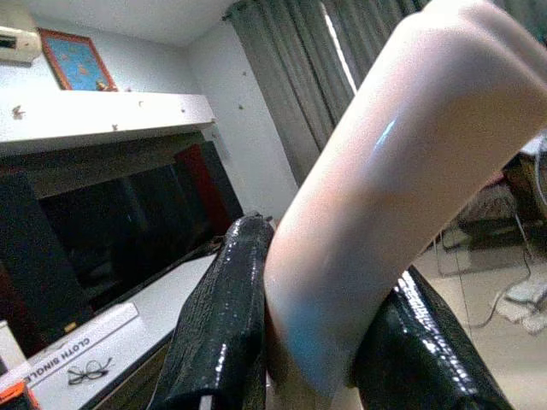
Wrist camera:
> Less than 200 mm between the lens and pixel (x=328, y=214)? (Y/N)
Y
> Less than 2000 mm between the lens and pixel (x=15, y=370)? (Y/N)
Y
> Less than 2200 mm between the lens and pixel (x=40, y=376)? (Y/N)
Y
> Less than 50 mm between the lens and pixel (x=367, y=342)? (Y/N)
N
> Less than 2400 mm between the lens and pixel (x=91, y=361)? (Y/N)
Y
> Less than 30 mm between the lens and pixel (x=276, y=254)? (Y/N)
N
